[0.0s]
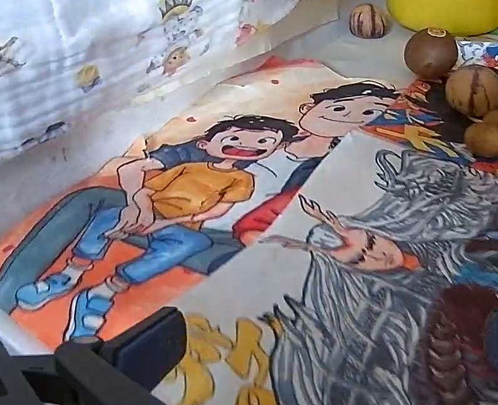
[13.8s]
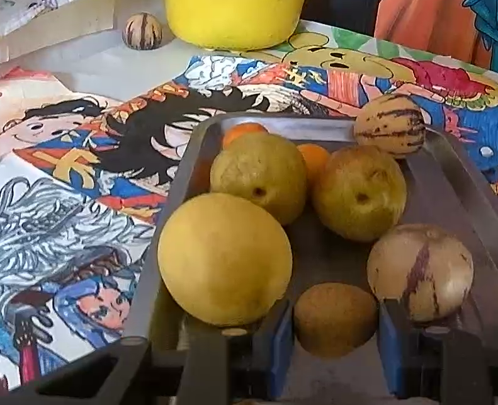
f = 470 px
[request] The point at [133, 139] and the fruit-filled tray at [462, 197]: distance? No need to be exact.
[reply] ~0.25 meters.
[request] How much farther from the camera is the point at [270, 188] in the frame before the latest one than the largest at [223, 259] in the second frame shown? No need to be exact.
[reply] 0.13 meters.
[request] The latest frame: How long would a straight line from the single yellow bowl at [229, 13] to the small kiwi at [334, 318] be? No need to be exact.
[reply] ~0.45 meters.
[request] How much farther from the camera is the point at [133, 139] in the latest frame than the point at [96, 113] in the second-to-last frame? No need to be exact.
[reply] 0.07 meters.
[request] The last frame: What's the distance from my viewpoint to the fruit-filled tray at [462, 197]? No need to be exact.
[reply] ~0.29 meters.
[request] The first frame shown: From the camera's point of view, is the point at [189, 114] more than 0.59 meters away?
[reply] No.
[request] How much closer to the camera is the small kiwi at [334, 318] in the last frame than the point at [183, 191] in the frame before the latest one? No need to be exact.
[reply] 0.18 meters.
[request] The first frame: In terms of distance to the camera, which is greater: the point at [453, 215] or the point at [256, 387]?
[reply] The point at [453, 215].
